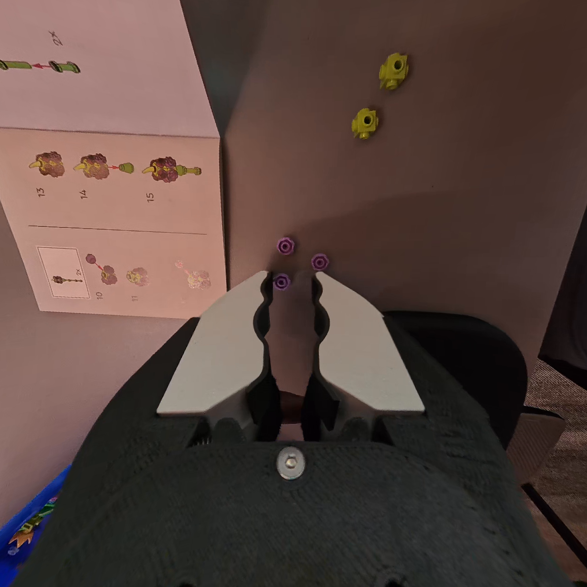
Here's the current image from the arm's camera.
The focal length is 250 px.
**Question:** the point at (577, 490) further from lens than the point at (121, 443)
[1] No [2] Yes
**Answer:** 2

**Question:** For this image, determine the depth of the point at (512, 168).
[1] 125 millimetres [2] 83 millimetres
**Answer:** 1

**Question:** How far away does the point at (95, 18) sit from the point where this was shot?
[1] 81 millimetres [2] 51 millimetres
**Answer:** 1

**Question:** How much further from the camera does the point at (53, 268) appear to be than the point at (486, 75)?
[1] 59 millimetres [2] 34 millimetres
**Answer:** 2

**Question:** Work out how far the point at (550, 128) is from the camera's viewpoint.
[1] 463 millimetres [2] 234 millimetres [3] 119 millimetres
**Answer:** 3

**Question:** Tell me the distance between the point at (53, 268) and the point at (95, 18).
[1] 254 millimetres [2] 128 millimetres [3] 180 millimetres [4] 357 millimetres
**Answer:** 2

